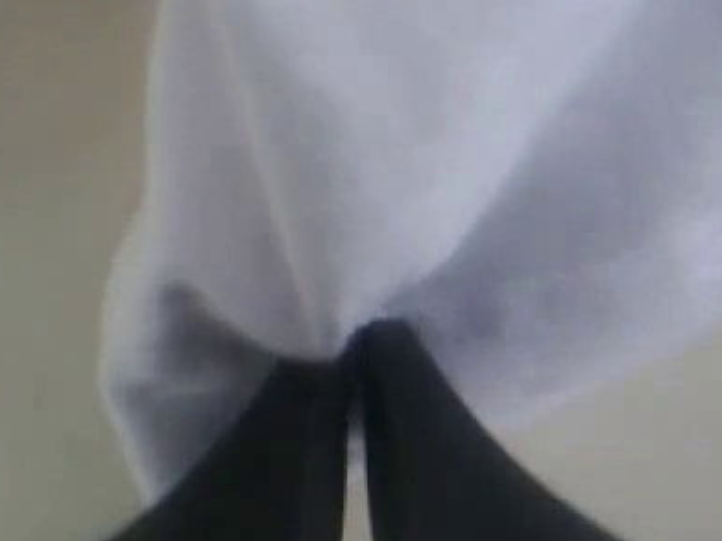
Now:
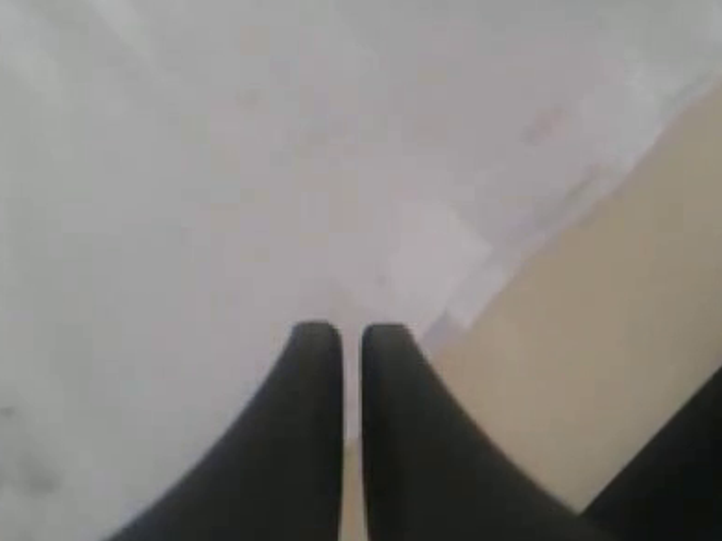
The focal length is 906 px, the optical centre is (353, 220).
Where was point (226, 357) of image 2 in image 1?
[583, 336]
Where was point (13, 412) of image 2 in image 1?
hidden
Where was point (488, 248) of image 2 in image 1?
out of view
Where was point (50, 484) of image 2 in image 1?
hidden
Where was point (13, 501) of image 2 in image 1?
hidden
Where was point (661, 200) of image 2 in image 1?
out of view
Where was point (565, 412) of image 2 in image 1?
out of view
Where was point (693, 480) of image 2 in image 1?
out of view
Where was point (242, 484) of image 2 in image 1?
on the gripper
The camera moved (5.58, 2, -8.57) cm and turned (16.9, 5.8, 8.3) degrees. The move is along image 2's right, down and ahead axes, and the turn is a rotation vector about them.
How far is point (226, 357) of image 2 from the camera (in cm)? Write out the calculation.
In image 1: (583, 336)
Lens distortion: small
With the camera's turn undone = (583, 336) rotated by (-16.9, -5.8, -8.3) degrees = (537, 589)
Disparity in x = 537 - 226 = 311 px
Pixels from centre = 537 - 353 = 184 px
Depth = (focal length × move right - pixels from centre × move ahead) / disparity = (906 × 5.58 - 184 × (-8.57)) / 311 = (5055.48 - (-1576.88)) / 311 = 6632.36 / 311 = 21.3 cm
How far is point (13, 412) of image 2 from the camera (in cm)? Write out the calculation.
In image 1: hidden, so can't triangulate
Depth ≈ 20.0 cm
